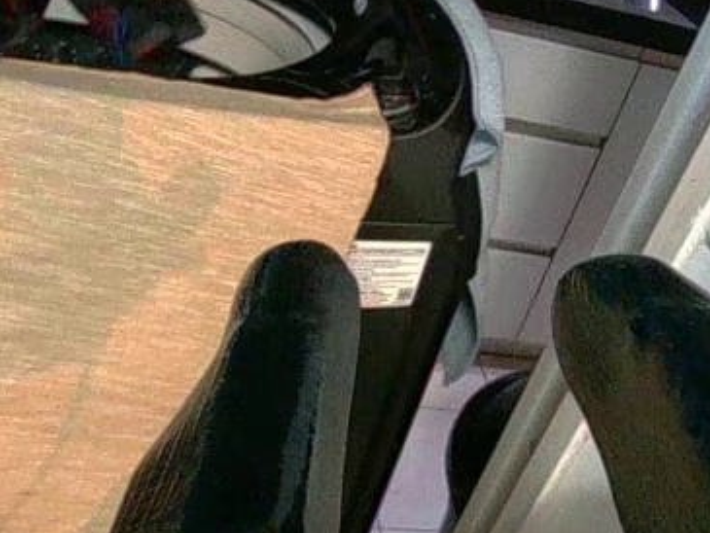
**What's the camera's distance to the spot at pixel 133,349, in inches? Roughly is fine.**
Looks like 17in.

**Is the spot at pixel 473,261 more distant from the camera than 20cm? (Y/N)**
Y.

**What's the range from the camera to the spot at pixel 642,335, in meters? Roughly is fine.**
The depth is 0.08m.

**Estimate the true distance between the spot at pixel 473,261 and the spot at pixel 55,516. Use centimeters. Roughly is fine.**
About 29cm.

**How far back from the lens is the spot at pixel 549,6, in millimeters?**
I'd say 939mm.

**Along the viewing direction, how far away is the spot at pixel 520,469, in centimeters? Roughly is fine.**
That's 47cm.

